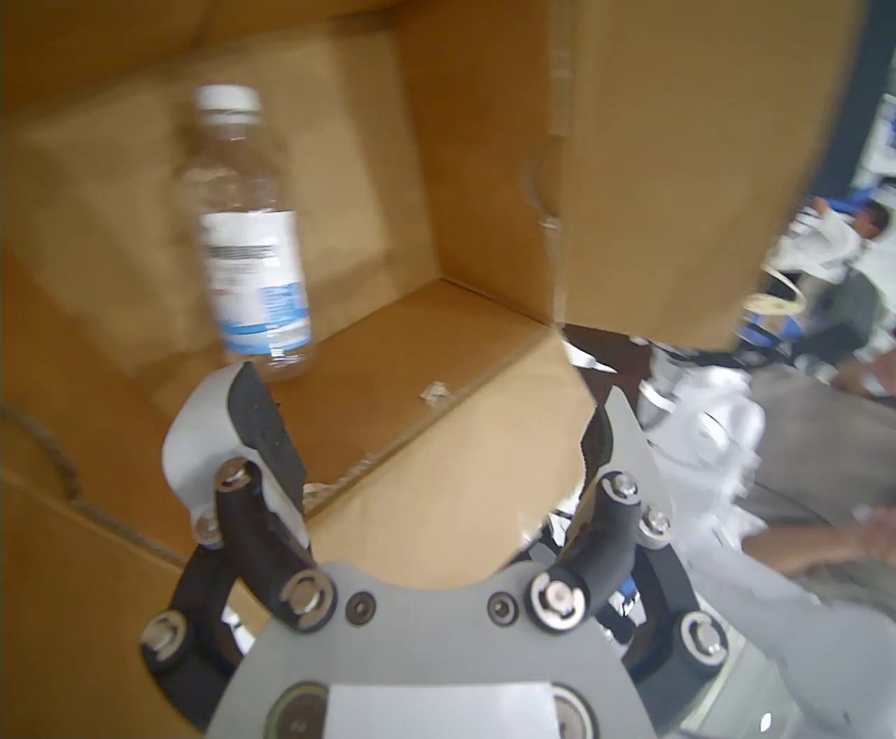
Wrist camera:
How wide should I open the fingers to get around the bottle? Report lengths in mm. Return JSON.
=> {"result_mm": 61}
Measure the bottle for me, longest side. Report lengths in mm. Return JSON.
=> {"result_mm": 182}
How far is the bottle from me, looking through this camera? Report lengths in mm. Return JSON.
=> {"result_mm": 199}
